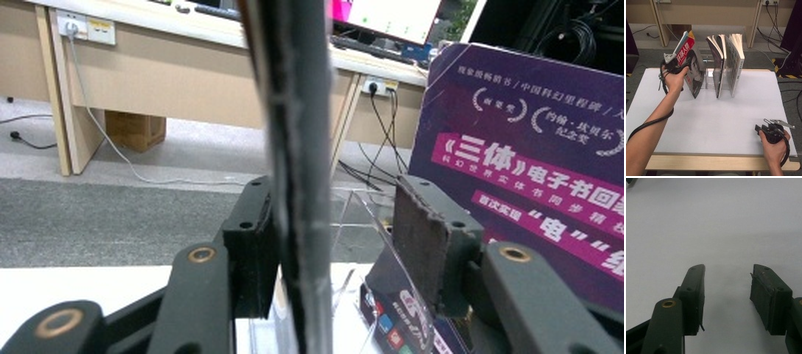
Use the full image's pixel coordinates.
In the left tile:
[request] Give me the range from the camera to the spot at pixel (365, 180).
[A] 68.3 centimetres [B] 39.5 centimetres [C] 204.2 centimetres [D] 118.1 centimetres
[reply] C
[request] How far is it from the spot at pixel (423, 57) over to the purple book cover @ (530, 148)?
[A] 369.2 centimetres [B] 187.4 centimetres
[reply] B
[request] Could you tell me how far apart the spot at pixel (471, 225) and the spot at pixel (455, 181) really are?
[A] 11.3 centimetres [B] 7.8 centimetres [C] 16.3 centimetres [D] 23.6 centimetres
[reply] C
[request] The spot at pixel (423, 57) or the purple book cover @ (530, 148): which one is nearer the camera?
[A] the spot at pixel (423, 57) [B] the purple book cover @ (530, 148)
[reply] B
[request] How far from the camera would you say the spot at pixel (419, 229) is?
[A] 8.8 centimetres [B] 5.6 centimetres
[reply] A
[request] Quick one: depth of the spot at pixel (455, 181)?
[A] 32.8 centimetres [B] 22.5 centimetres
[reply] B
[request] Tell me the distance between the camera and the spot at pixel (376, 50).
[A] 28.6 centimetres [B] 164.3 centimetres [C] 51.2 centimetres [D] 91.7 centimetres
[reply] B
